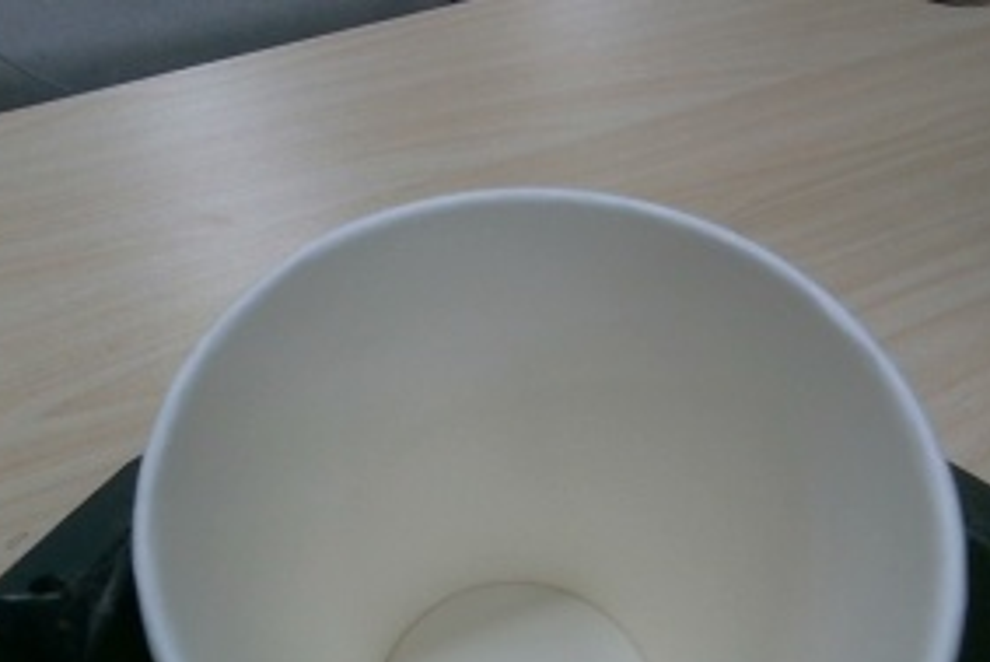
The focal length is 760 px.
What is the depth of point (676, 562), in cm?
10.3
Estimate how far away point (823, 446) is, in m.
0.075
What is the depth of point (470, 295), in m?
0.086
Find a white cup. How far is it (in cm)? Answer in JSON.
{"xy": [550, 548], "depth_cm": 13.1}
